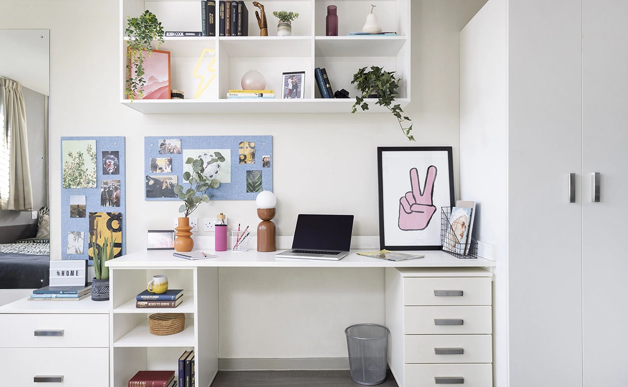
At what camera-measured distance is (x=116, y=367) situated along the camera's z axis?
2000mm

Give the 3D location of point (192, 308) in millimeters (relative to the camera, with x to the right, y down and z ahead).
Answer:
(-654, 617, 2005)

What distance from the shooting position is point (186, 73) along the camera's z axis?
2.44 m

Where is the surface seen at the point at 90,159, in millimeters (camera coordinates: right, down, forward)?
(-1466, -220, 2443)

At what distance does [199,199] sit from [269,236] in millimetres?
494

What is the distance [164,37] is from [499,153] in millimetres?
1969

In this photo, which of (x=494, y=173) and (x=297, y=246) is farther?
(x=297, y=246)

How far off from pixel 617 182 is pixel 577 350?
0.84m

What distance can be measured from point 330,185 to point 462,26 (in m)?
1.36

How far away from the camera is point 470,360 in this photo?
1934 millimetres

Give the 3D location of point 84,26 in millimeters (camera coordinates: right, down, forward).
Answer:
(-1506, -1099, 2441)

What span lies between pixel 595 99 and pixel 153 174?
2.54 meters

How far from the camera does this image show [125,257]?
2.12 m

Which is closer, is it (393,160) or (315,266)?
(315,266)

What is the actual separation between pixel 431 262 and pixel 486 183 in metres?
0.54

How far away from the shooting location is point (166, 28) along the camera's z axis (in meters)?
2.43

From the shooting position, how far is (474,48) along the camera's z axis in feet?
7.23

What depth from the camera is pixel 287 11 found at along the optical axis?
7.86 feet

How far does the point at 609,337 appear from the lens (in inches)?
71.9

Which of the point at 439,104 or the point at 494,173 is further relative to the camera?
the point at 439,104

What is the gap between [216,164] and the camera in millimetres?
2457
